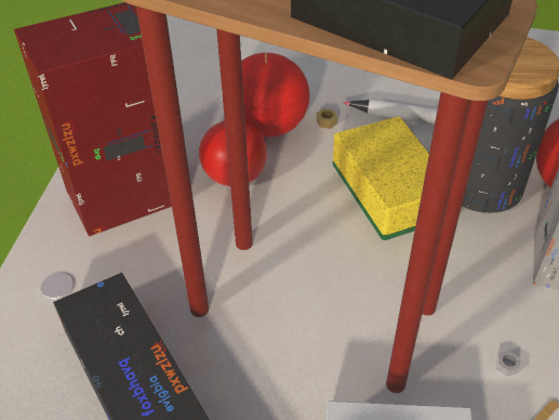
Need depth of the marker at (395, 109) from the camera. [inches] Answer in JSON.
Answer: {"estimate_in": 29.0}
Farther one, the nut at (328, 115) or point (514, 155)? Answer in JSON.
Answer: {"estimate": "nut at (328, 115)"}
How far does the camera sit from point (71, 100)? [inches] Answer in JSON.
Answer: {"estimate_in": 21.4}
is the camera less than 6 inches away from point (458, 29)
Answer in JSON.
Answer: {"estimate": false}
